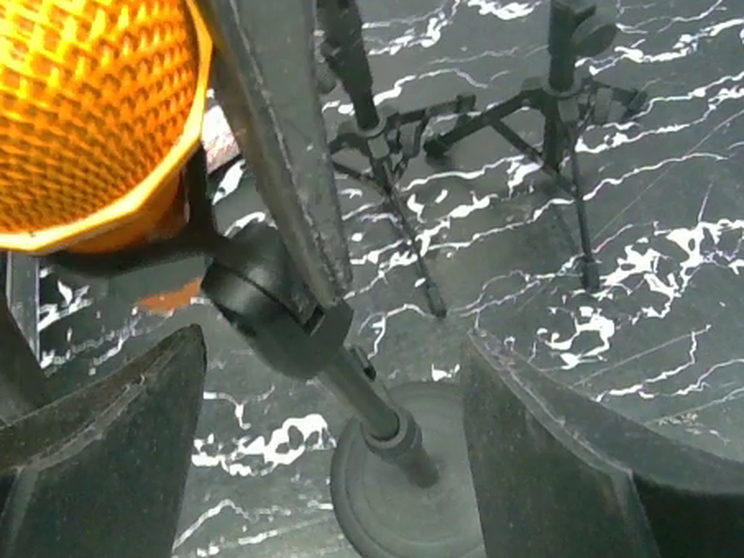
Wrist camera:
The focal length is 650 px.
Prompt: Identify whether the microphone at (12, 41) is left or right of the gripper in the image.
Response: Left.

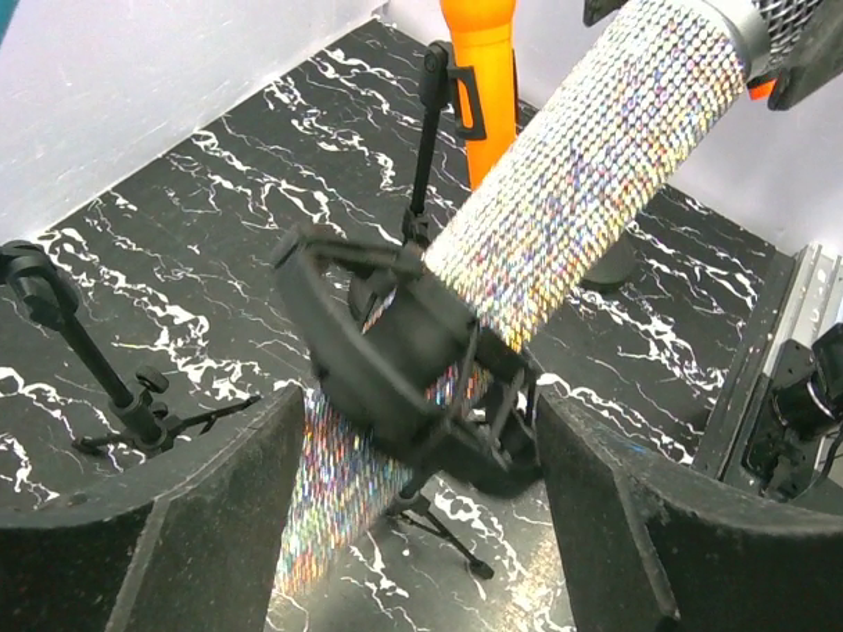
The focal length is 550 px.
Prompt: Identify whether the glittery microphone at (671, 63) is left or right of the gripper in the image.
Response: Right.

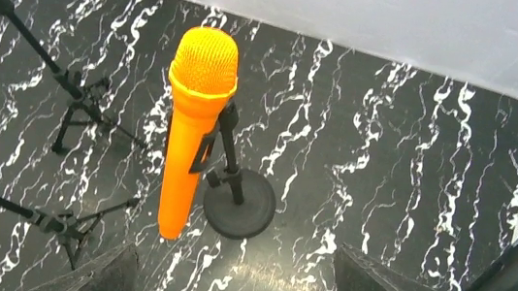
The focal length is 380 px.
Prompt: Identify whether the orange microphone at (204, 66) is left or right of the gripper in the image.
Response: Left.

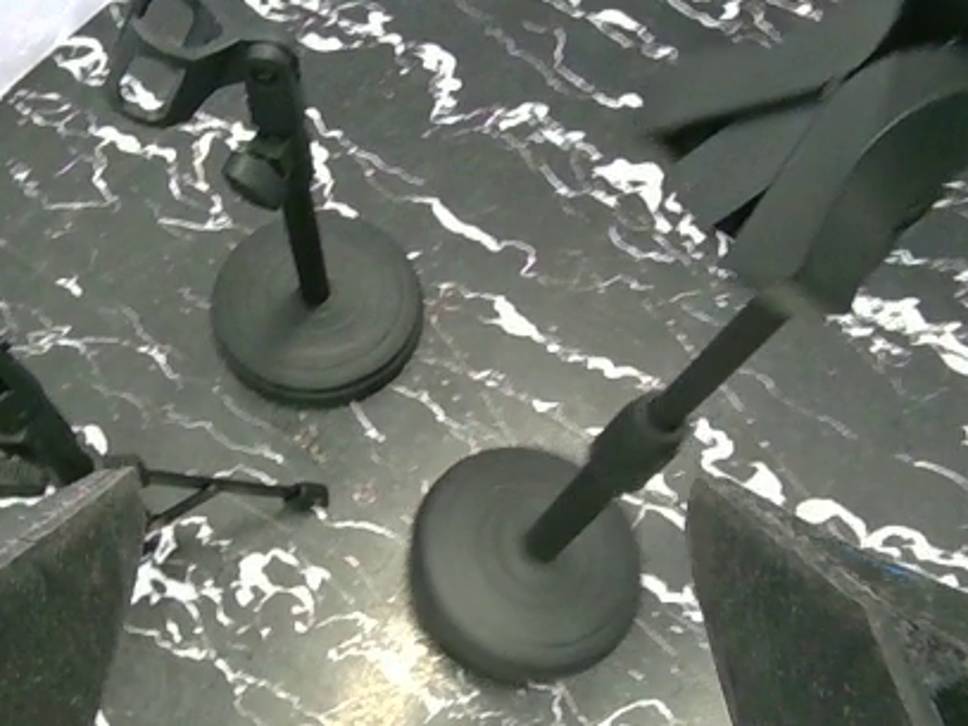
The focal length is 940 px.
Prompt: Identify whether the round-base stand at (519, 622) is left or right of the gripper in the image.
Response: Right.

